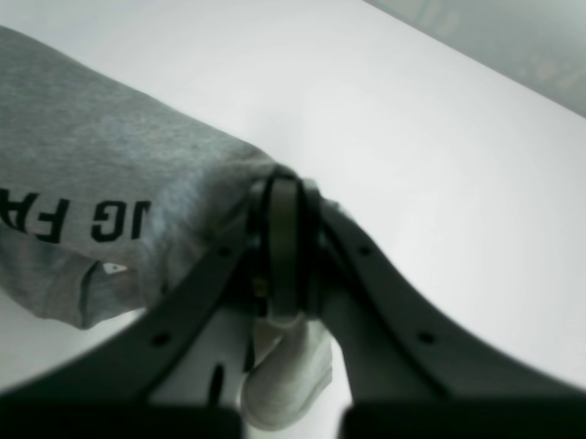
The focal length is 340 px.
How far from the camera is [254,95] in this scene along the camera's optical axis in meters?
0.371

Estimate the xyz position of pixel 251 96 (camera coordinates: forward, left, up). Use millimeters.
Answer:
(369, 46, 135)

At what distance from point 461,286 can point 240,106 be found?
0.293 meters

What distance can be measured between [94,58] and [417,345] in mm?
406

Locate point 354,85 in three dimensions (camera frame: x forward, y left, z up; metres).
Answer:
(0.420, -0.078, 0.168)

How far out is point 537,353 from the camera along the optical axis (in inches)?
12.54

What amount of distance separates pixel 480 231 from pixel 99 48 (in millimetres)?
449

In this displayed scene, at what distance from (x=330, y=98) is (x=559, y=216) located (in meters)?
0.316

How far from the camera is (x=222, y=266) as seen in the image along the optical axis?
8.1 cm

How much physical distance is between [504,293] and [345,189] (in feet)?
0.635

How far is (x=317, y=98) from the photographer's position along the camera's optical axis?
0.394 metres

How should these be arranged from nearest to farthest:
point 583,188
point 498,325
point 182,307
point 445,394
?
point 445,394 → point 182,307 → point 498,325 → point 583,188

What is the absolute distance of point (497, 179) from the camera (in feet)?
1.341

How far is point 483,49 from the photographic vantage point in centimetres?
52.4

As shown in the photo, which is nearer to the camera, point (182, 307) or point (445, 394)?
point (445, 394)

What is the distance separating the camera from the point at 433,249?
0.341m

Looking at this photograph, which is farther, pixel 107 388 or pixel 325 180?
pixel 325 180

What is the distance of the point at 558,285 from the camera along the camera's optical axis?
361 millimetres

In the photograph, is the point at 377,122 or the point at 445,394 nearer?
the point at 445,394

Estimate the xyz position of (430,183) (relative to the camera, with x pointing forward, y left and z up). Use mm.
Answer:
(379, -156, 41)

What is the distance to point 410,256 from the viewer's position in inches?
13.03

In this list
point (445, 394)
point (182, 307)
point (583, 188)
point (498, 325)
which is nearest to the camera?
point (445, 394)

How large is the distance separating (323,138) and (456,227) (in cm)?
17.4
